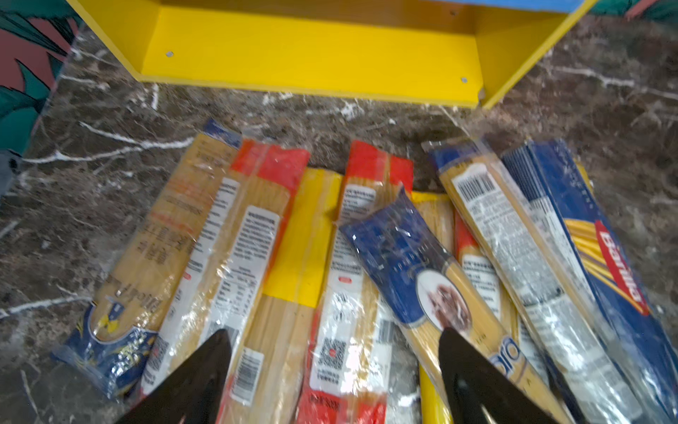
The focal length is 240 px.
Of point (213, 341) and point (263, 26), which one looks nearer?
point (213, 341)

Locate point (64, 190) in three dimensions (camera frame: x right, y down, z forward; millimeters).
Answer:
(-316, -17, 279)

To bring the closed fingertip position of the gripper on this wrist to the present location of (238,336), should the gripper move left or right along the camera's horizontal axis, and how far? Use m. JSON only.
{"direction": "left", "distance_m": 0.085}

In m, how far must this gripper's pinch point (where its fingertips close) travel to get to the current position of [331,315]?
0.143

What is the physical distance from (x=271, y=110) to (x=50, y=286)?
30.4 centimetres

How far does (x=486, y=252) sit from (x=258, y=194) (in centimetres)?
23.3

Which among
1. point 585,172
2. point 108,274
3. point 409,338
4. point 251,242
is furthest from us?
point 585,172

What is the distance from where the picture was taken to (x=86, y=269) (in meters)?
0.257

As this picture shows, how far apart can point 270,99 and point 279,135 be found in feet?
0.188

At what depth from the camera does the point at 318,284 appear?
0.238 m

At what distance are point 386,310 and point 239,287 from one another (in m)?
0.144

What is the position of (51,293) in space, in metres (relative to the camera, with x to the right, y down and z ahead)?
(-0.294, 0.086, 0.248)

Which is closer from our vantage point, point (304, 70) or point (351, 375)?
point (351, 375)

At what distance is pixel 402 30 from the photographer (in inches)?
14.77

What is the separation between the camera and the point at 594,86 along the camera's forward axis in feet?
1.271

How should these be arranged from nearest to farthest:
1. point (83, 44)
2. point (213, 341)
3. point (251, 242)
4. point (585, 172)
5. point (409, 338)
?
point (213, 341)
point (409, 338)
point (251, 242)
point (585, 172)
point (83, 44)

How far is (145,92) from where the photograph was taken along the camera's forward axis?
325 mm

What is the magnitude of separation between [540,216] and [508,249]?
78mm

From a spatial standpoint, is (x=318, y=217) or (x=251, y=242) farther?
(x=318, y=217)

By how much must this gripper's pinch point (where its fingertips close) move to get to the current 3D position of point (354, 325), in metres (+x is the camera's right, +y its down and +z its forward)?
(0.021, 0.057, 0.132)

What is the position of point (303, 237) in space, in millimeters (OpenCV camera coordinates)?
(-31, 32, 251)

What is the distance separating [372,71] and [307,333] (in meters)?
0.336

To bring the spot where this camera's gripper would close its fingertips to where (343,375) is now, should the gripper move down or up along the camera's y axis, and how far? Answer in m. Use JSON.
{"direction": "down", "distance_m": 0.095}

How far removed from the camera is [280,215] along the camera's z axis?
24.4 centimetres

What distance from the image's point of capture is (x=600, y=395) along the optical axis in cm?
18.3

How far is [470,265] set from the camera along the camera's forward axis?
241mm

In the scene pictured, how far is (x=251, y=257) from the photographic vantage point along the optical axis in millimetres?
228
